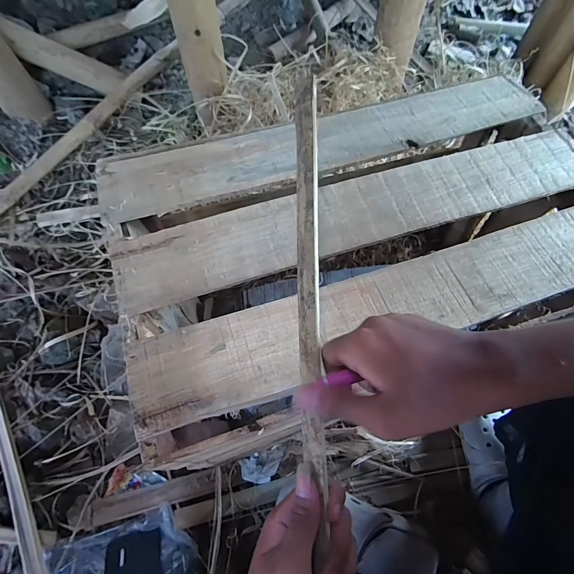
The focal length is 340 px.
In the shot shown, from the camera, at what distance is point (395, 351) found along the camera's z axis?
0.220m

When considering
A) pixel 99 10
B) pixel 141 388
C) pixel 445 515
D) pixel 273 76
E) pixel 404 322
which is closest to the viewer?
pixel 404 322

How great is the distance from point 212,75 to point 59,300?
564 mm

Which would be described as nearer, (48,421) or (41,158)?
(48,421)

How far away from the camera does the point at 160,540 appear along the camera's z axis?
56.3cm

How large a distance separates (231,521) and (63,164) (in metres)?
0.869

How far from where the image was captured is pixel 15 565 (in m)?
0.542

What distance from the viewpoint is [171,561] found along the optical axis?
538 mm

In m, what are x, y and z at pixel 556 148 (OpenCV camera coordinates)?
(0.345, -0.175, 0.422)

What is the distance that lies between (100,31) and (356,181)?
0.994 metres

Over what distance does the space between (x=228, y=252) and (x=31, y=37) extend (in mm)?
890

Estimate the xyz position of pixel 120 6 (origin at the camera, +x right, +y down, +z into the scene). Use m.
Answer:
(-0.503, -0.861, 1.185)

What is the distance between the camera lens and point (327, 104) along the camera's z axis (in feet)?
2.325

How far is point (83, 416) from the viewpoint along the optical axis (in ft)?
2.141

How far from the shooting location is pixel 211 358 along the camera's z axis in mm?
331

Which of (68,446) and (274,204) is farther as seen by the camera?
(68,446)

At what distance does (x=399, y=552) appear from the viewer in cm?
48.2

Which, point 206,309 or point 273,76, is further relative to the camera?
point 273,76

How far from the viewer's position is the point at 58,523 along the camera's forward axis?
0.567 meters

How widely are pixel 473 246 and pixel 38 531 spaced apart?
0.748 m

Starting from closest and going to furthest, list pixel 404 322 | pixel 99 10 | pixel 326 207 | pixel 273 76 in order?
pixel 404 322
pixel 326 207
pixel 273 76
pixel 99 10

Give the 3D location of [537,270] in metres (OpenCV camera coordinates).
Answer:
(0.272, -0.016, 0.350)

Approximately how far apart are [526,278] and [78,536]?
754 millimetres
